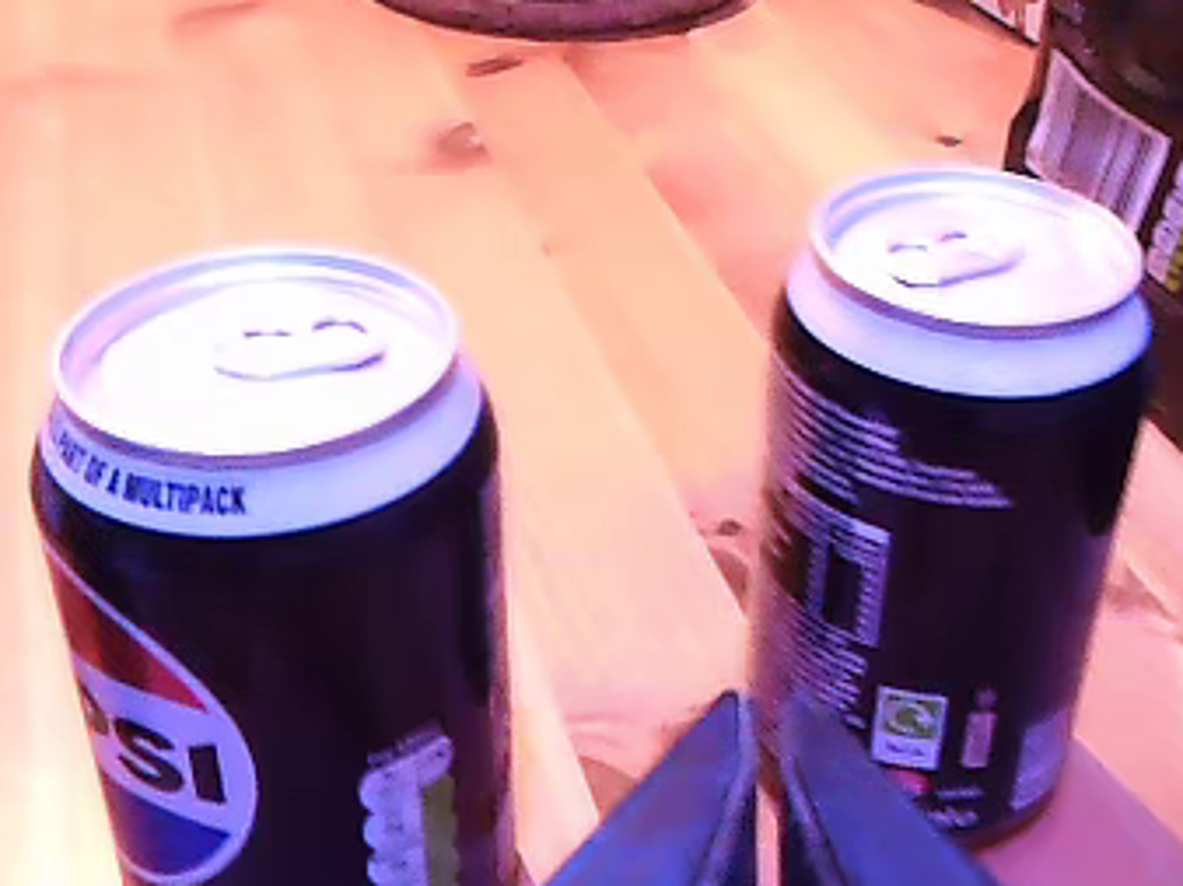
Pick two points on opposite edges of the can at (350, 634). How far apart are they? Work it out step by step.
True size ≈ 6.1 cm
Endpoints: (72, 649), (502, 627)
Apparent size = sqrt((502 - 72)^2 + (649 - 627)^2) = 431 px
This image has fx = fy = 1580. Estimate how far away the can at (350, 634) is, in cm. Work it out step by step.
Distance from the camera = focal length * true size / apparent size = 1580 * 6.1 / 431 = 22.4 cm
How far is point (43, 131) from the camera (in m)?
0.538
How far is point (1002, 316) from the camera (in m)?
0.243
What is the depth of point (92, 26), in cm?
62.0
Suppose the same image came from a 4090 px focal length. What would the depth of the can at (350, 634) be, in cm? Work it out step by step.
Distance from the camera = focal length * true size / apparent size = 4090 * 6.1 / 431 = 57.9 cm
